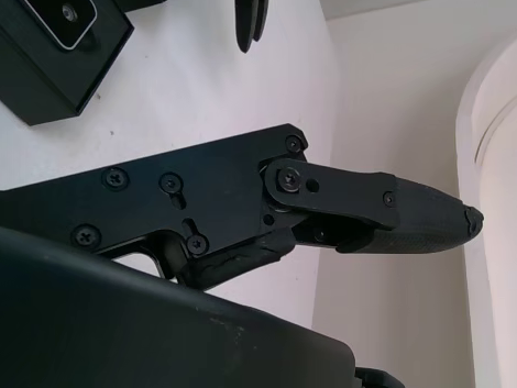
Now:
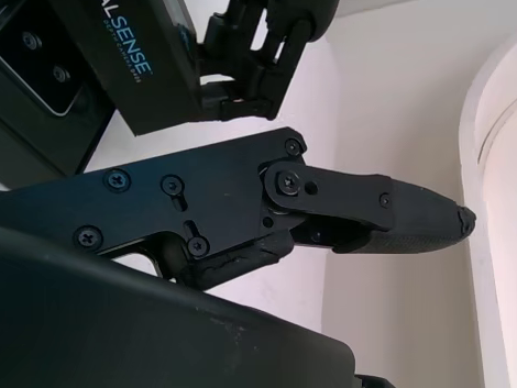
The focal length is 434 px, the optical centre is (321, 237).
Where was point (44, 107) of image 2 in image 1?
[54, 40]
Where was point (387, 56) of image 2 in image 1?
[389, 55]
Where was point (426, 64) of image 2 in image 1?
[427, 63]
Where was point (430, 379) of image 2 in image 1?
[424, 368]
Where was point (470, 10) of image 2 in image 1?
[471, 12]
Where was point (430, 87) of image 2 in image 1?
[431, 85]
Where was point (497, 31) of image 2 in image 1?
[498, 32]
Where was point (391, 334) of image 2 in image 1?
[386, 323]
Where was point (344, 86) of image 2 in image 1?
[347, 83]
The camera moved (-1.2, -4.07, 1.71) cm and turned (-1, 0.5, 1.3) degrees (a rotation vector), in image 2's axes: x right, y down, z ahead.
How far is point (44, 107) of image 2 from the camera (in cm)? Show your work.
Match in image 1: (54, 40)
Lens distortion: small
Corrected for the turn = (54, 40) rotated by (1, -0.5, -1.3) degrees = (42, 36)
Disparity in y = 36 - 107 = -71 px
Pixels from centre = 36 - 237 = -201 px
Depth = (focal length * move down - pixels from centre * move ahead) / disparity = (434 * (-4.07) - (-201) * 1.71) / (-71) = (-1766.38 - (-343.71)) / (-71) = -1422.67 / (-71) = 20.0 cm
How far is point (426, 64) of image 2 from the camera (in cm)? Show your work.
Match in image 1: (427, 63)
Lens distortion: small
Corrected for the turn = (427, 63) rotated by (1, -0.5, -1.3) degrees = (420, 52)
Disparity in y = 52 - 64 = -12 px
Pixels from centre = 52 - 237 = -185 px
Depth = (focal length * move down - pixels from centre * move ahead) / disparity = (434 * (-4.07) - (-185) * 1.71) / (-12) = (-1766.38 - (-316.35)) / (-12) = -1450.03 / (-12) = 120.8 cm
